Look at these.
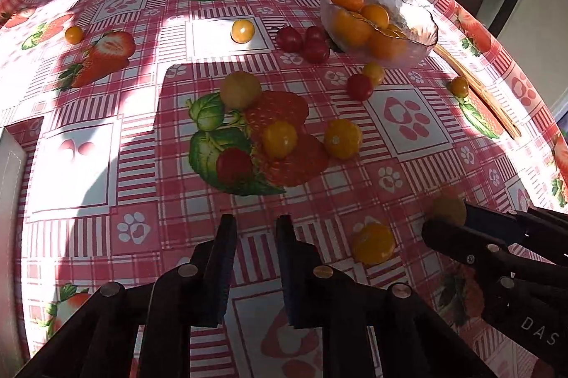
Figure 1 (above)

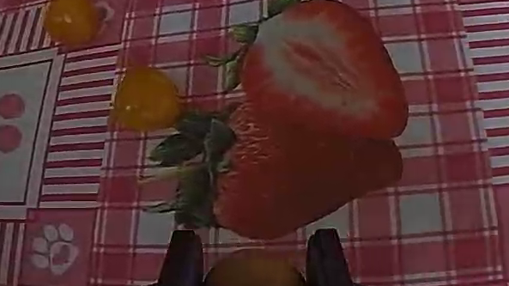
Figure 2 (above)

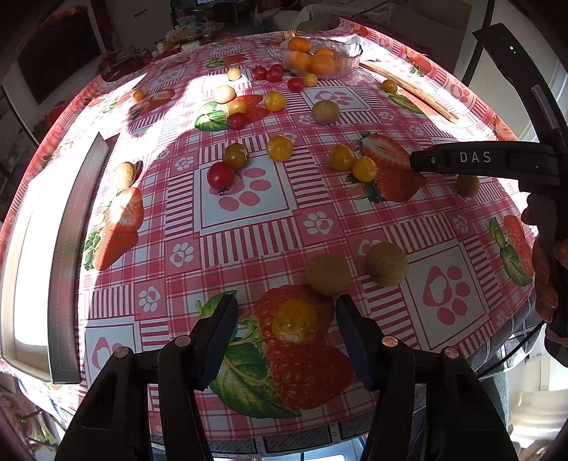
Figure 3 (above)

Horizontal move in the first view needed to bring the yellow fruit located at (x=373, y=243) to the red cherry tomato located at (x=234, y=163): left.
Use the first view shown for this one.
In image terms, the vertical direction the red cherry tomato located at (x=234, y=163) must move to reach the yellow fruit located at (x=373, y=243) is down.
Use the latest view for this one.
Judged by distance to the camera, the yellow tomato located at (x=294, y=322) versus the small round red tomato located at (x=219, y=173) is closer.
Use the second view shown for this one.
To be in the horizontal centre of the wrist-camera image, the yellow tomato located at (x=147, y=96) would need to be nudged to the right.
